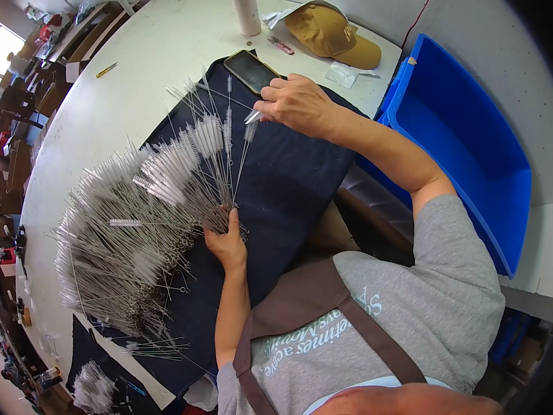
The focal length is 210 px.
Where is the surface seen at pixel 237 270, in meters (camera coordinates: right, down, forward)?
(-0.066, 0.110, 0.351)

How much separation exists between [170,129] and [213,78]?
17.6 cm

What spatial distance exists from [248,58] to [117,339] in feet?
2.922

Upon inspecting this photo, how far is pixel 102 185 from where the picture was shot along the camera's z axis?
0.309 metres

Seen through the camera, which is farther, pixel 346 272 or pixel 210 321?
pixel 210 321

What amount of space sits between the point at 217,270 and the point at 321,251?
23.8cm

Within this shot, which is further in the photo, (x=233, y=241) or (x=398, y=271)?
(x=233, y=241)

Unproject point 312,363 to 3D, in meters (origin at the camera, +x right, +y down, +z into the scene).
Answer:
(0.042, 0.162, 0.176)

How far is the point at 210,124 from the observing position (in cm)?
45.9

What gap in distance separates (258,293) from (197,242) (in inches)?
7.03

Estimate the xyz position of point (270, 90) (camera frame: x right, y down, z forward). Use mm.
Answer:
(-5, -161, 263)

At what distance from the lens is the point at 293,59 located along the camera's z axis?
1.530ft

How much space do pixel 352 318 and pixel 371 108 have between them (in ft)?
1.533

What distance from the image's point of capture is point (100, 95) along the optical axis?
0.482m

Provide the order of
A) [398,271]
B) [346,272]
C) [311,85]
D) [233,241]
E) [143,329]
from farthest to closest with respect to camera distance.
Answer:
[143,329], [233,241], [346,272], [311,85], [398,271]

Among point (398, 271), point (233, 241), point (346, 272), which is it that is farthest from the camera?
point (233, 241)

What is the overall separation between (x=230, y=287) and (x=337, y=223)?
1.052ft

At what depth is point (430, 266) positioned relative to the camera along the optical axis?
0.626ft

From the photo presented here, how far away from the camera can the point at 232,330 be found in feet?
1.104

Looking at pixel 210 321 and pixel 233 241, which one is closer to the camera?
pixel 233 241

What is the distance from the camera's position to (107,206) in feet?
1.047

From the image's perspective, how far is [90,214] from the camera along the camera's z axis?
30.8 cm

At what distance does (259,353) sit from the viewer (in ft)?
0.769
